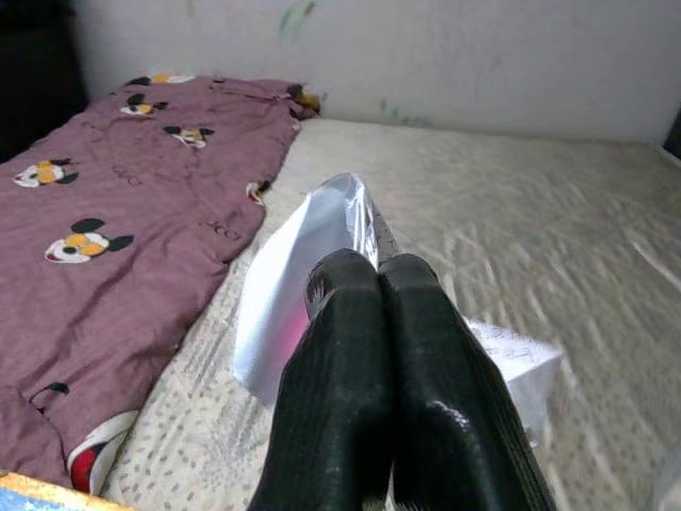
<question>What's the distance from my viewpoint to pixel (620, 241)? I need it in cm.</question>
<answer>I'd say 85.3 cm.</answer>
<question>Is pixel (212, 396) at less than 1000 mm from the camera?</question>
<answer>yes</answer>
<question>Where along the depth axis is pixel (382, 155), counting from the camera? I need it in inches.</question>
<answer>It's roughly 44.1 in from the lens.</answer>
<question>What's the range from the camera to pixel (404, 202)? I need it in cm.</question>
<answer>92.7 cm from the camera.</answer>
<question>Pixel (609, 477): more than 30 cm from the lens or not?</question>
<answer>yes</answer>
